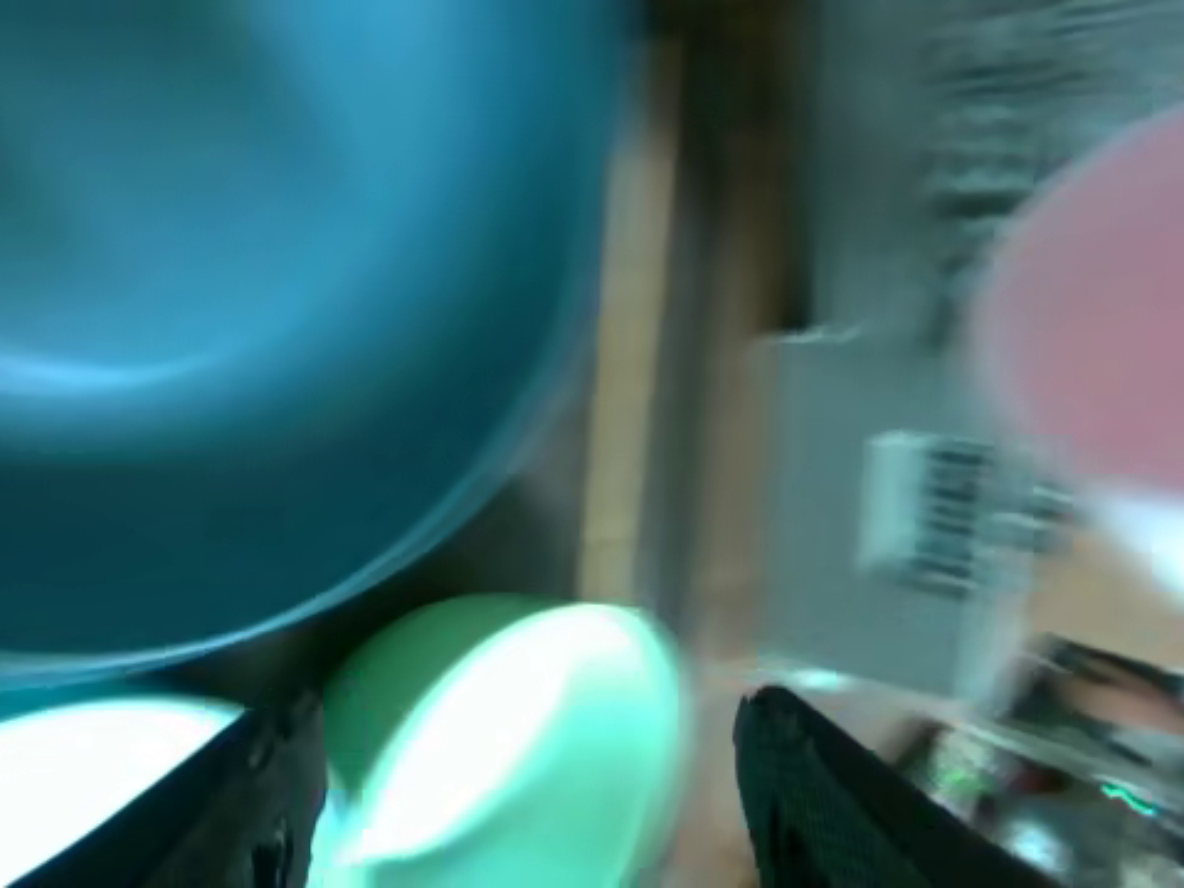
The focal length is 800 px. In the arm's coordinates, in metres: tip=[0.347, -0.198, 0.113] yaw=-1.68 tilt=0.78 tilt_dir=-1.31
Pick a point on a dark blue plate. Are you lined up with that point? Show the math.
Dark blue plate: pixel (104, 297)
Where the gripper would land if lowered straight down: (227, 552)
Error right in the image ≈ -0.008 m
Error up in the image ≈ 0.048 m
Image right, in the arm's axes = (cos(yaw), sin(yaw)) = (cos(-1.68), sin(-1.68)) = (-0.109, -0.994)
Image up, in the arm's axes = (-sin(yaw), cos(yaw)) = (0.994, -0.109)
Move = error right × image right + error up × image up = -0.008 × (-0.109, -0.994) + 0.048 × (0.994, -0.109) = (0.049, 0.003) m
New position = tip + move = (0.347, -0.198) + (0.049, 0.003) = (0.396, -0.195) m
Distance to move = √(0.049² + 0.003²) = 0.049 m
Lined up (within 0.02 m)? 0.049 ≥ 0.02, so no
